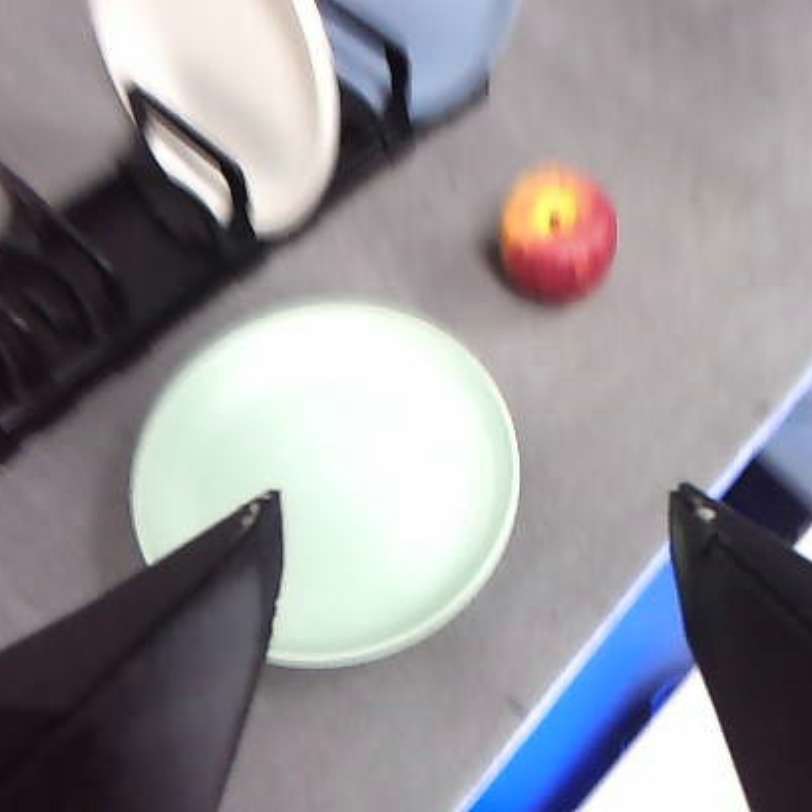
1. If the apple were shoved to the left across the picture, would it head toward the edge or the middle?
the middle
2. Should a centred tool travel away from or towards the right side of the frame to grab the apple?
towards
